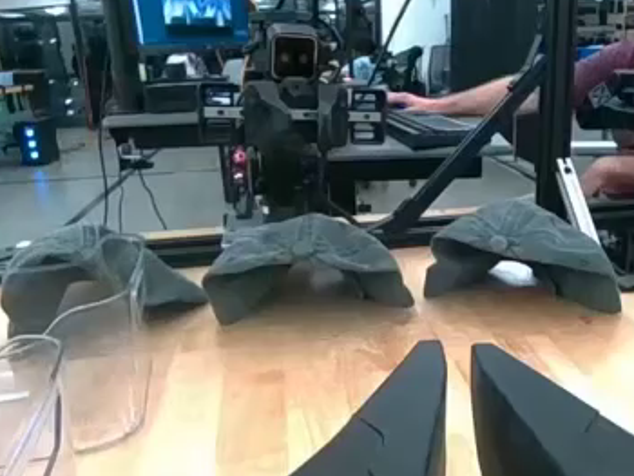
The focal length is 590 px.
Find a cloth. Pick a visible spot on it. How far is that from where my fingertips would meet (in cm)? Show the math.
Where the fingertips would meet: pixel (448, 360), depth ≈ 11.0 cm
Cloth: pixel (517, 232), depth ≈ 55.7 cm
Ahead = object depth − fingertip depth = 55.7 − 11.0 = 44.7 cm
Right of the fingertips ≈ 10.6 cm
Down from the fingertips ≈ -4.3 cm
Total distance = √(ahead² + right² + down²) = √(44.7² + 10.6² + (-4.3)²) = 46.1 cm
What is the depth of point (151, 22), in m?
1.11
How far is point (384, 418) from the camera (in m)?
0.07
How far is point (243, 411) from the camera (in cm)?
42.8
